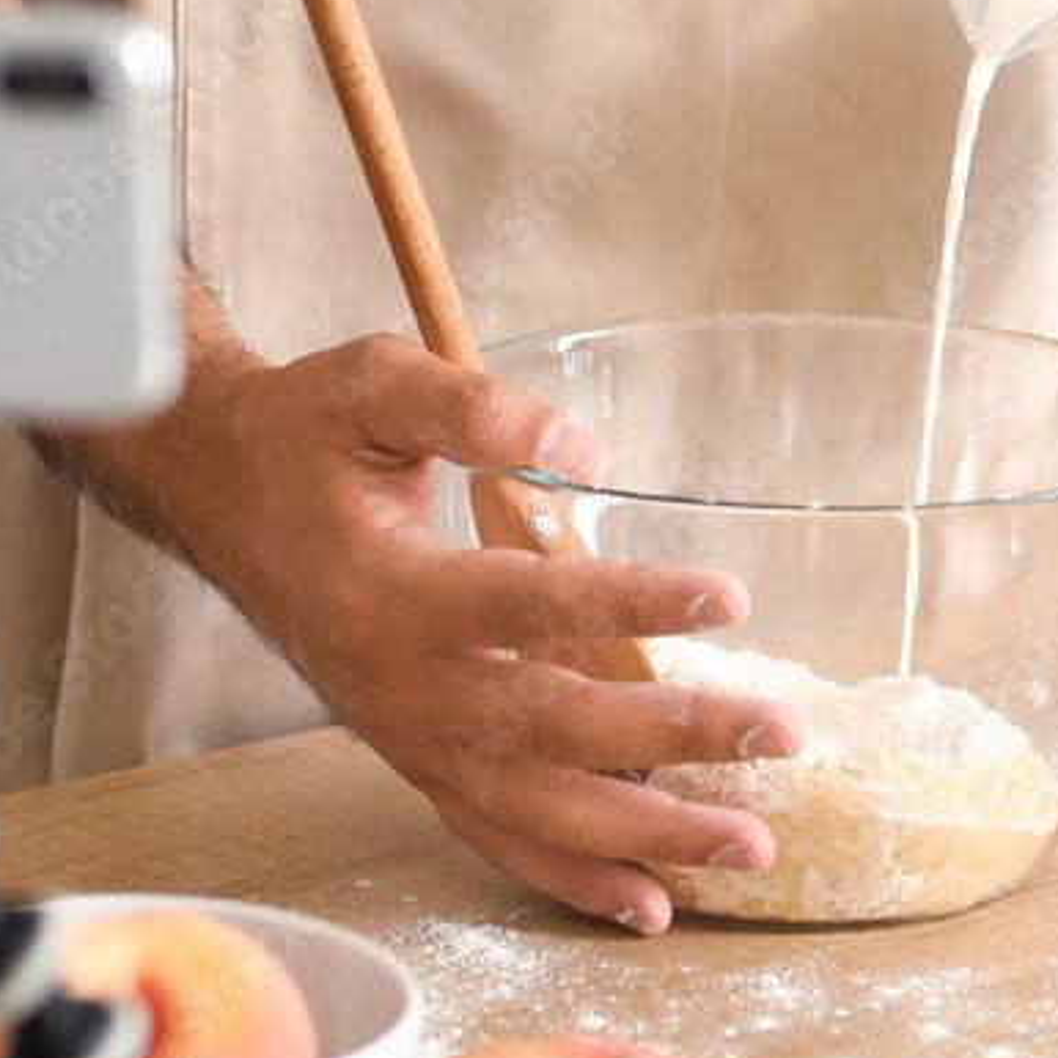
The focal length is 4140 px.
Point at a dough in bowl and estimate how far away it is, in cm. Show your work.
Position in the image: (864, 798)
Endpoints: (655, 770), (1056, 820)
Size in pixels = sqrt((1056 - 655)^2 + (820 - 770)^2) = 404 px
Physical size ≈ 10.5 cm
Depth = focal length * physical size / size in pixels = 4140 * 10.5 / 404 = 107.6 cm
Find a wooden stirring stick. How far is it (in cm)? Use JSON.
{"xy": [421, 256], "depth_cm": 112.7}
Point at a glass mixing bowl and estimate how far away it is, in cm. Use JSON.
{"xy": [872, 553], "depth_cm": 111.4}
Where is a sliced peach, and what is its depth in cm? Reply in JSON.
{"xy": [174, 987], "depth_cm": 91.1}
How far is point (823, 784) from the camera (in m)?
1.070
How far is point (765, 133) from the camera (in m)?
1.356
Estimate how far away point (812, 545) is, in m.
1.120
